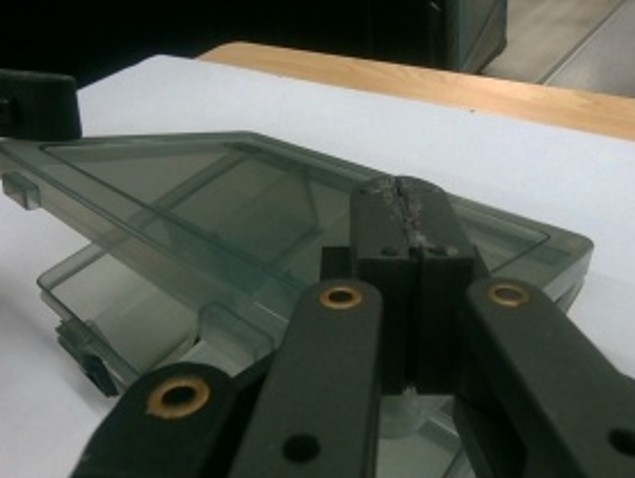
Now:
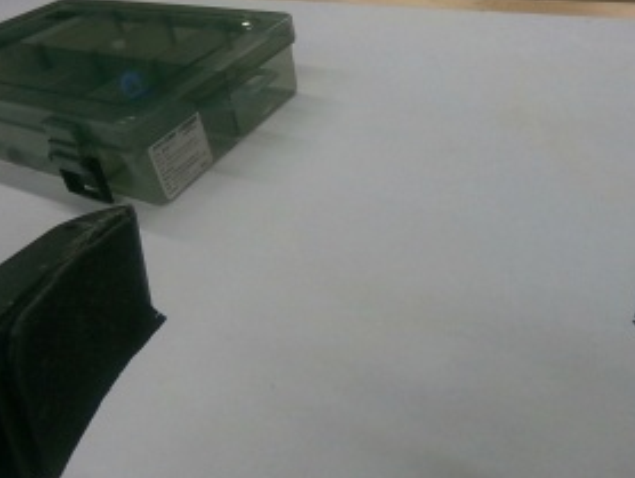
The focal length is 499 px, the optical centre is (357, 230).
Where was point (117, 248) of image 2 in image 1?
on the gripper
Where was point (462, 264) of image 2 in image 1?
out of view
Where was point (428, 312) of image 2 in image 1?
out of view
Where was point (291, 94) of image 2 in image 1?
hidden
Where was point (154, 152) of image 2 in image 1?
out of view
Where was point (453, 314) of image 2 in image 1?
out of view
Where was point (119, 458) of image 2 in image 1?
out of view
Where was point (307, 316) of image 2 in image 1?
out of view
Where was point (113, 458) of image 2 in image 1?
out of view
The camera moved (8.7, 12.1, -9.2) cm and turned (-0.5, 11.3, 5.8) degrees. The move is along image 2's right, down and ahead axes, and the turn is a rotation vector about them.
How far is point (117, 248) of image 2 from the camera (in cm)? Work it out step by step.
Same point in image 1: it moves with the camera, so can't triangulate
Estimated depth: about 8.2 cm
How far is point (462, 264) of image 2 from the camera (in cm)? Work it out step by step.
Same point in image 1: out of view, so can't triangulate
Estimated depth: about 18.9 cm
